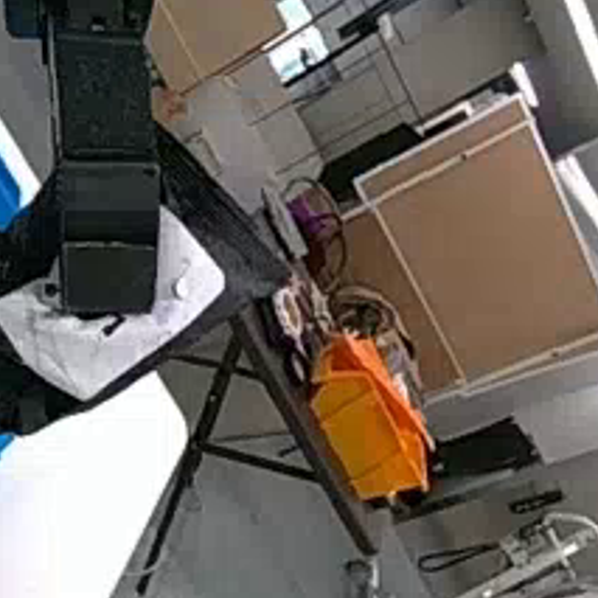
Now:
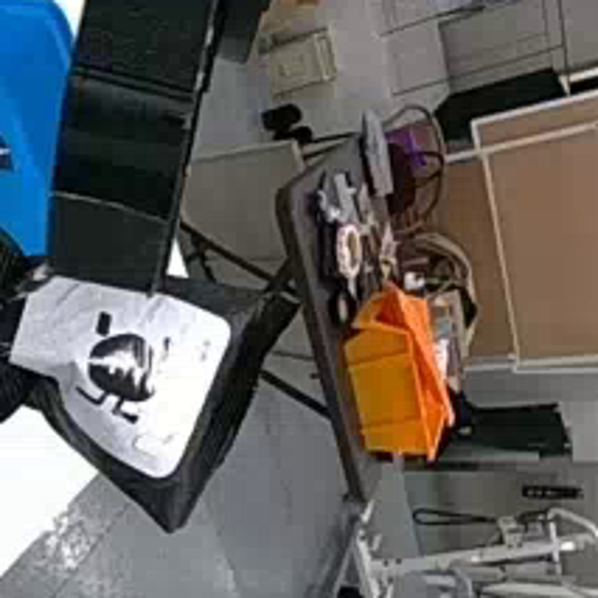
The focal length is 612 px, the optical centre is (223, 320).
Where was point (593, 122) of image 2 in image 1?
[457, 155]
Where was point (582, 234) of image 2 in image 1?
[480, 253]
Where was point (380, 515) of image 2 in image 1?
[386, 577]
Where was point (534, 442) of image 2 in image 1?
[504, 459]
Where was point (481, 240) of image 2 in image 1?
[396, 281]
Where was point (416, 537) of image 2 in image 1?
[428, 588]
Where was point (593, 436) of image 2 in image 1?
[554, 435]
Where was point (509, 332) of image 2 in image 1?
[449, 360]
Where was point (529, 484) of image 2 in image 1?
[514, 501]
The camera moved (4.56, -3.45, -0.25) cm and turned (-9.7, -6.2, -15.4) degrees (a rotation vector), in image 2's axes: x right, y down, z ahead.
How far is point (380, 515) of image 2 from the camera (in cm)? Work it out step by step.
Same point in image 1: (386, 577)
Lens distortion: small
Without the rotation = (386, 577) rotated by (9.7, 6.2, 15.4) degrees = (387, 509)
Shift in x = 387 - 380 = 7 px, too small to triangulate
Estimated depth ≈ 373.6 cm
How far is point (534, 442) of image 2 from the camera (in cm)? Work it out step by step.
Same point in image 1: (504, 459)
Lens distortion: small
Without the rotation = (504, 459) rotated by (9.7, 6.2, 15.4) degrees = (541, 438)
Shift in x = 541 - 534 = 7 px, too small to triangulate
Estimated depth ≈ 431.8 cm
